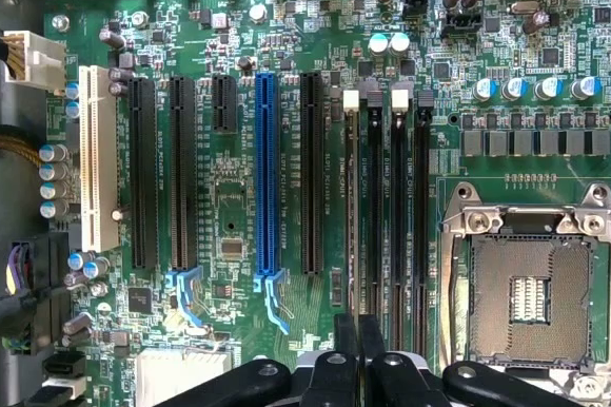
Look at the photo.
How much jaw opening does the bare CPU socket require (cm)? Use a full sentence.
Width-wise, the bare CPU socket comes in at 5.0 cm.
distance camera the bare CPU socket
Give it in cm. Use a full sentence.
In camera coordinates, the bare CPU socket has a depth of 18.1 cm.
